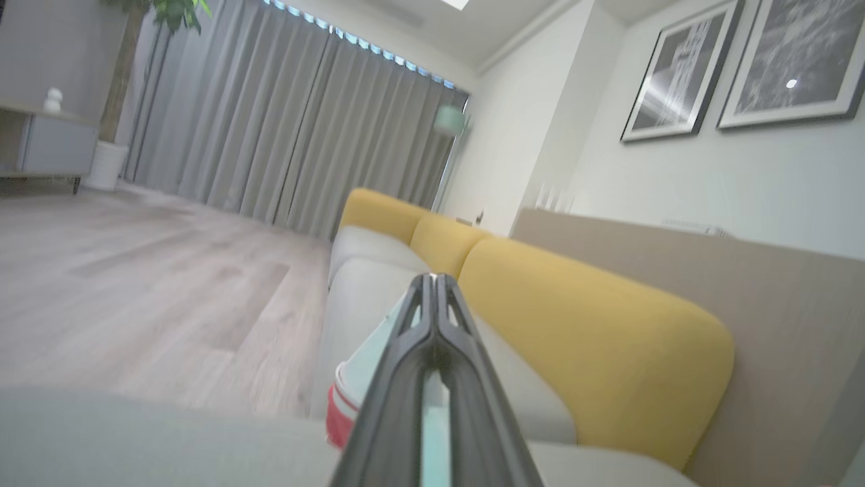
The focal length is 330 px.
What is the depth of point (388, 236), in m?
2.725
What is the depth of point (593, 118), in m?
1.990
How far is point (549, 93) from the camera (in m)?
2.036
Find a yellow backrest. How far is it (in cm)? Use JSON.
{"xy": [623, 345], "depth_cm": 77.4}
